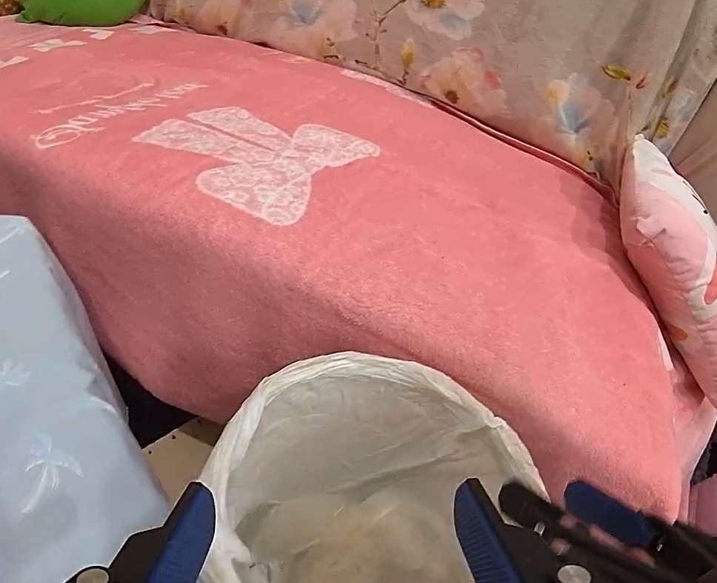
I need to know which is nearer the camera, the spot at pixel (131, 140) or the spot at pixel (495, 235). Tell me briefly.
The nearer one is the spot at pixel (131, 140).
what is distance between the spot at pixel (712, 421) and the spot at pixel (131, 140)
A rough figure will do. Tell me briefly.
Around 100 centimetres, point to point.
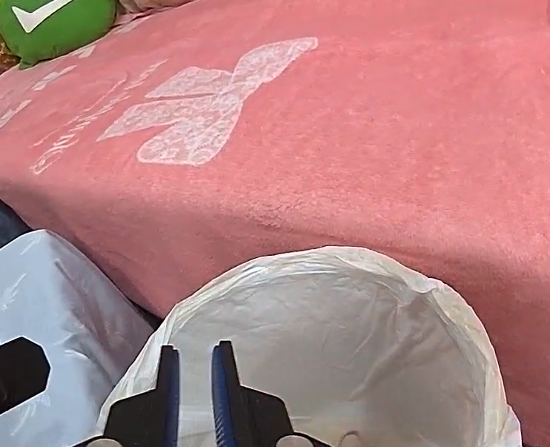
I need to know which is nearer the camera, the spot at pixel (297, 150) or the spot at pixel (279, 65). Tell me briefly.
The nearer one is the spot at pixel (297, 150).
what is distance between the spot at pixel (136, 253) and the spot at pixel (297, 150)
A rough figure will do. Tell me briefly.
Around 24 centimetres, point to point.
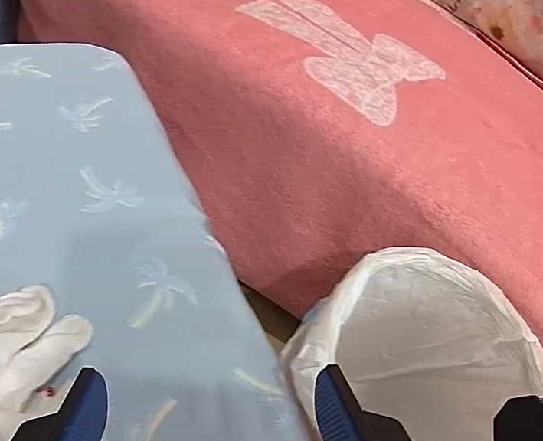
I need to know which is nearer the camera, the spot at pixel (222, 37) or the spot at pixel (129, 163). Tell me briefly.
The nearer one is the spot at pixel (129, 163).
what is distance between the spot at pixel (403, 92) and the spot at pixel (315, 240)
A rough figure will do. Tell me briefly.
Around 20 centimetres, point to point.
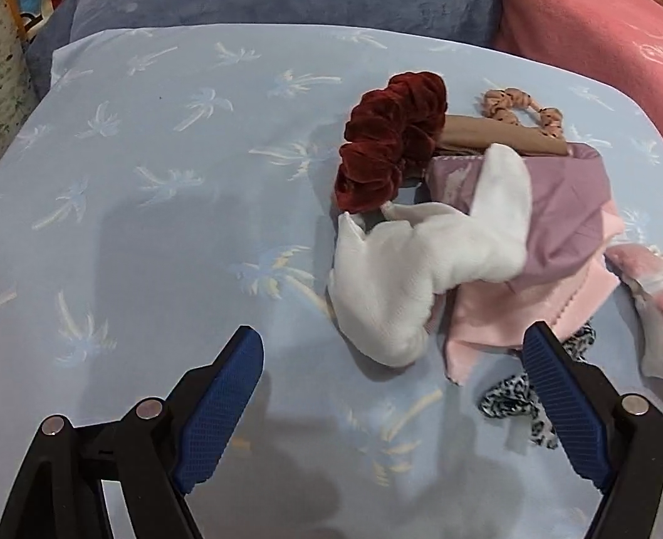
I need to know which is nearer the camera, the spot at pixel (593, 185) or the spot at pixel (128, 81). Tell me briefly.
The nearer one is the spot at pixel (593, 185).
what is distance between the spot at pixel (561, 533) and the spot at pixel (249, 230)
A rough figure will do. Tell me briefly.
Around 23 centimetres, point to point.
